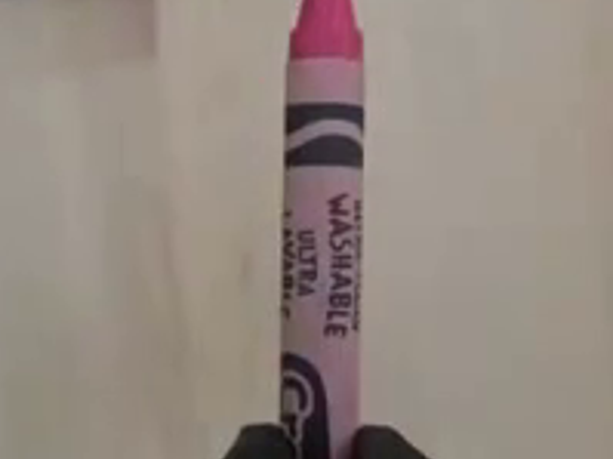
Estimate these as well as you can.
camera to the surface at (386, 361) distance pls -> 21.2 cm.
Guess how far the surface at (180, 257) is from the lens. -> 21.0 cm.
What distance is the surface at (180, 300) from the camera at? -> 20.9 cm.
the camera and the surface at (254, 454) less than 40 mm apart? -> No.
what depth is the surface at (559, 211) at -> 21.7 cm.
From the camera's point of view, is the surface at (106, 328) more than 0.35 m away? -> No.
